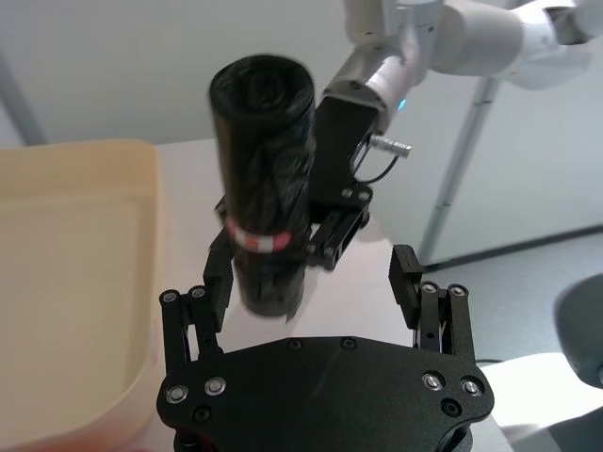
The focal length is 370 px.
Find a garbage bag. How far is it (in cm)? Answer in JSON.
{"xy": [265, 180], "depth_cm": 13.9}
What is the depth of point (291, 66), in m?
0.129
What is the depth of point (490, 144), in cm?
120.8
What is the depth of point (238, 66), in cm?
12.9
